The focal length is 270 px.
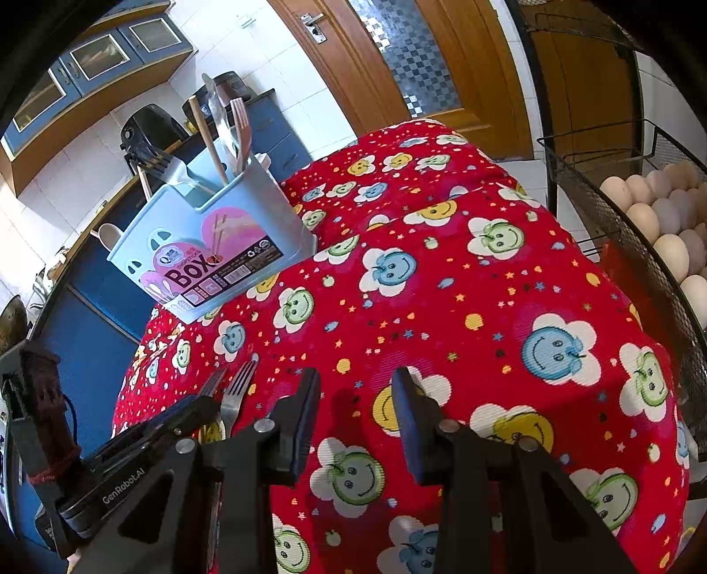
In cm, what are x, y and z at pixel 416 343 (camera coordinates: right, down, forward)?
(3.1, 1.8, 13.4)

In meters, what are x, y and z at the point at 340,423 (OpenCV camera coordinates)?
(-0.007, 0.059, 0.129)

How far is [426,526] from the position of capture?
0.269 ft

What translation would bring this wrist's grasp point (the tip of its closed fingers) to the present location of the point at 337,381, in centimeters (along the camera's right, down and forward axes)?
(-1.0, 0.5, 1.7)

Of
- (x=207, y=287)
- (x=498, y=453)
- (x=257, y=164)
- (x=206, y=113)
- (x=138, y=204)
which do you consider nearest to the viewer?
(x=498, y=453)

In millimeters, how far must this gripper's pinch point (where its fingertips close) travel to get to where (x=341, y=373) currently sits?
21

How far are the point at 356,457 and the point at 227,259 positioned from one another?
187 millimetres

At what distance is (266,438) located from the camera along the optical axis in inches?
2.78

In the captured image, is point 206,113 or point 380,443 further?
point 206,113

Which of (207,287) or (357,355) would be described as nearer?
(357,355)

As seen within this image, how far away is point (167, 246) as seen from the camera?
19.2 centimetres

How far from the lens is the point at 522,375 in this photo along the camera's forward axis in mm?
96

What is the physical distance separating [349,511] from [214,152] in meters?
0.227

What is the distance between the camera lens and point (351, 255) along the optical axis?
19.1cm

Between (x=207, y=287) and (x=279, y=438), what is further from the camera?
(x=207, y=287)

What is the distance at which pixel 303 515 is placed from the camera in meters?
0.105

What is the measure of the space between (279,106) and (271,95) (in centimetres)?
8.3

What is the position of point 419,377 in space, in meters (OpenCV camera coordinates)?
(0.031, 0.033, 0.123)

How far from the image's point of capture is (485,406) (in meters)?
0.097

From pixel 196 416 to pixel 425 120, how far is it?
464mm

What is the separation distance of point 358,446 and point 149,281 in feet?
0.844

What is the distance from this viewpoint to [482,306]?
0.126m

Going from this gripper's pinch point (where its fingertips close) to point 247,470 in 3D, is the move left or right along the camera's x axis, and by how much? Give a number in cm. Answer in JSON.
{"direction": "left", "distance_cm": 2.9}

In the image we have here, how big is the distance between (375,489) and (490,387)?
2.65 inches

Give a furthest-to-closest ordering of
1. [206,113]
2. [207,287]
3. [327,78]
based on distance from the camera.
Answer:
[327,78]
[206,113]
[207,287]

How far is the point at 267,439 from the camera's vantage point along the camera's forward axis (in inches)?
2.79

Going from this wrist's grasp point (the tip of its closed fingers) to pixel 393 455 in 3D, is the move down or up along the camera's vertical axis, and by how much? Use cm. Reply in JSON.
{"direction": "down", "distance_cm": 2.9}
